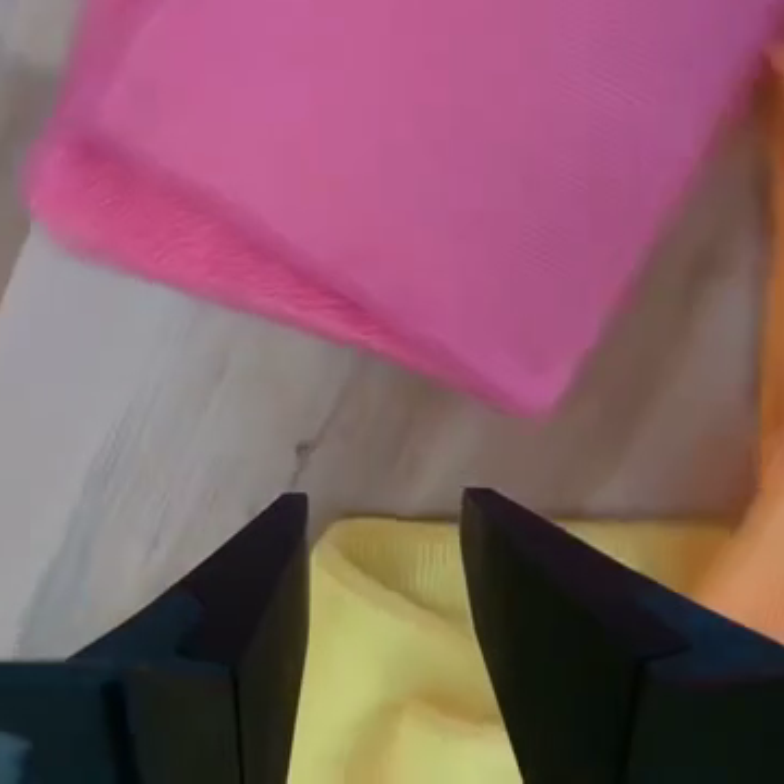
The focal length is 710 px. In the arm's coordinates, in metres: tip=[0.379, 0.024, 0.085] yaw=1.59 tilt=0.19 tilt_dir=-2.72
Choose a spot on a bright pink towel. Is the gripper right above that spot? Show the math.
Bright pink towel: at (388, 170)
Where the gripper would land: (377, 412)
Offset right in the picture ≈ 0.002 m
Offset up in the picture ≈ 0.065 m
Picture right, in the arm's axes = (cos(yaw), sin(yaw)) = (cos(1.59), sin(1.59)) = (-0.019, 1.000)
Picture up, in the arm's axes = (-sin(yaw), cos(yaw)) = (-1.000, -0.019)
Move = offset right * picture right + offset up * picture up = 0.002 * (-0.019, 1.000) + 0.065 * (-1.000, -0.019) = (-0.065, 0.001) m
New position = tip + move = (0.379, 0.024) + (-0.065, 0.001) = (0.314, 0.025) m
Distance to move = sqrt((-0.065)^2 + 0.001^2) = 0.065 m
Lined up (within 0.02 m)? 0.065 >= 0.02, so no
